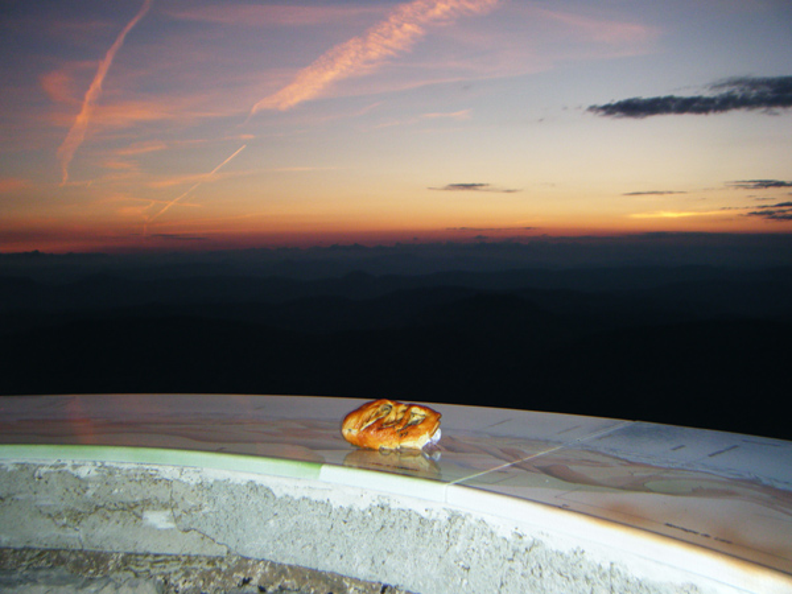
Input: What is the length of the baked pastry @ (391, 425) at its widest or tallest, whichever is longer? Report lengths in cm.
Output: 14.0
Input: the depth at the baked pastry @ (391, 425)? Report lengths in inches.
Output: 48.4
